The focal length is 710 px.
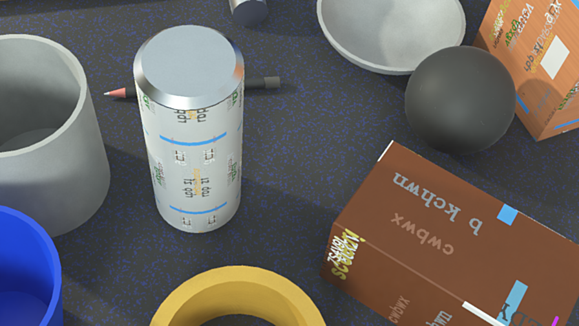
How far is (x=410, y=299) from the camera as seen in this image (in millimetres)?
381

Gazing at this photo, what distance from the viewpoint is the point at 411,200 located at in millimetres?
380

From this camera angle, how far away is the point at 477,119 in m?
0.430

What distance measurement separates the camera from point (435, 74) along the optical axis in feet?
1.437

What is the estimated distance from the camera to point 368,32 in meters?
0.533

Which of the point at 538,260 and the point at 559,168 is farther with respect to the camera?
the point at 559,168

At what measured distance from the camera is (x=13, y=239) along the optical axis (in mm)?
366

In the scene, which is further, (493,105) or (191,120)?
(493,105)

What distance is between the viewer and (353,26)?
536 mm

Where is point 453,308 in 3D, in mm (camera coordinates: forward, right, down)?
(360, 84, 74)

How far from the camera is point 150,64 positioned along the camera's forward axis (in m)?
0.334

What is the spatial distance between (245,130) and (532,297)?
0.217 m

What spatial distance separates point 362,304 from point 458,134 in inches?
4.71

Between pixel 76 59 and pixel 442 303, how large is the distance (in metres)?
0.236

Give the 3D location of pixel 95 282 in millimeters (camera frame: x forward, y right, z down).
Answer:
(415, -114, 70)

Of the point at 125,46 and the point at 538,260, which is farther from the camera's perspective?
the point at 125,46

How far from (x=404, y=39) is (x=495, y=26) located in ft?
0.225
